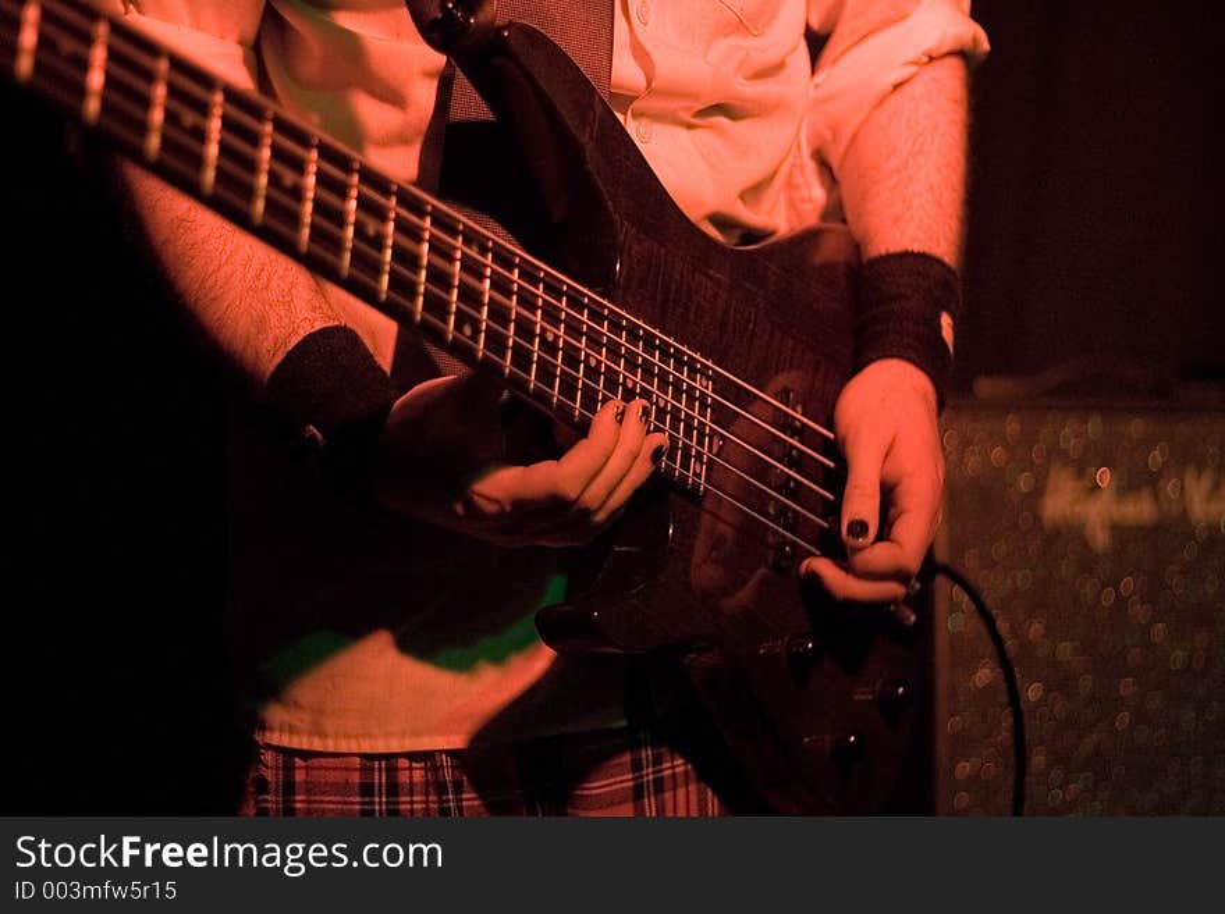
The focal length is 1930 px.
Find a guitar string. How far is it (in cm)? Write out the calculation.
Position in the image: (602, 359)
Edges: (73, 75), (835, 498)
Span in the image = √((835 - 73)² + (498 - 75)²) = 872 px
Physical span ≈ 57.6 cm
Depth = focal length × physical span / span in the image = 1930 × 57.6 / 872 = 127.5 cm
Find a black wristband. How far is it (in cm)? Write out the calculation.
Position in the image: (334, 402)
Edges: (312, 333), (365, 500)
Span in the image = √((365 - 312)² + (500 - 333)²) = 175 px
Physical span ≈ 10.6 cm
Depth = focal length × physical span / span in the image = 1930 × 10.6 / 175 = 116.9 cm
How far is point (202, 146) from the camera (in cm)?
102.1
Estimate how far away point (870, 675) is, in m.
1.383
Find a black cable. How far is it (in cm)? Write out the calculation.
Position in the image: (1007, 680)
Edges: (951, 566), (1023, 814)
Span in the image = √((1023 - 951)² + (814 - 566)²) = 258 px
Physical span ≈ 21.1 cm
Depth = focal length × physical span / span in the image = 1930 × 21.1 / 258 = 157.8 cm
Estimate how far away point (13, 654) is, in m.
1.538
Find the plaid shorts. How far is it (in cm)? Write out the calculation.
Position in the image: (511, 778)
Edges: (248, 786), (732, 770)
Span in the image = √((732 - 248)² + (786 - 770)²) = 484 px
Physical span ≈ 32.4 cm
Depth = focal length × physical span / span in the image = 1930 × 32.4 / 484 = 129.2 cm
